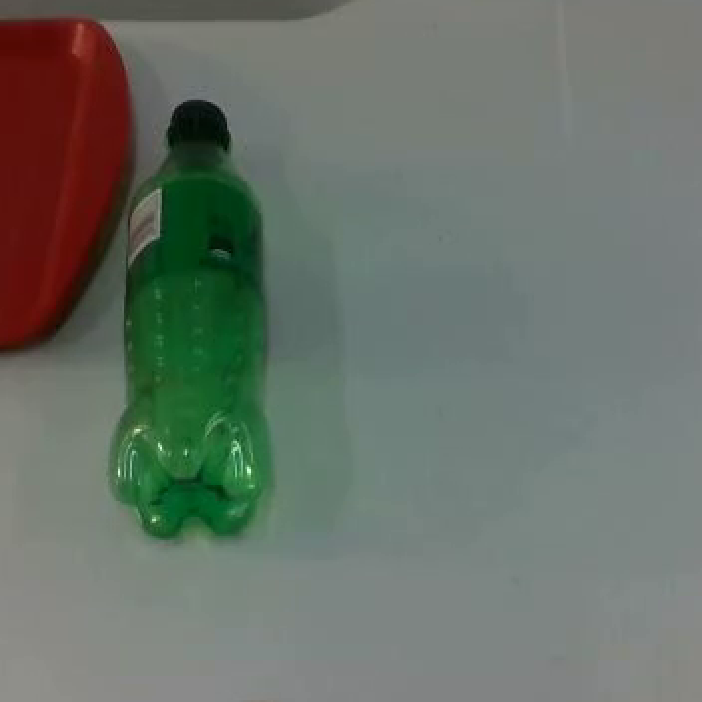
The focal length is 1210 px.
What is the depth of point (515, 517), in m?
0.482
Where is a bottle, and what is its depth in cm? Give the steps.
Pixel: (190, 441)
Edges: (124, 319), (264, 319)
Size in pixels = 264 - 124 = 140 px
Actual size ~ 5.7 cm
Depth = focal length * actual size / size in pixels = 1210 * 5.7 / 140 = 49.3 cm
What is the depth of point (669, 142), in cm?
63.0
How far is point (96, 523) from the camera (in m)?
0.487
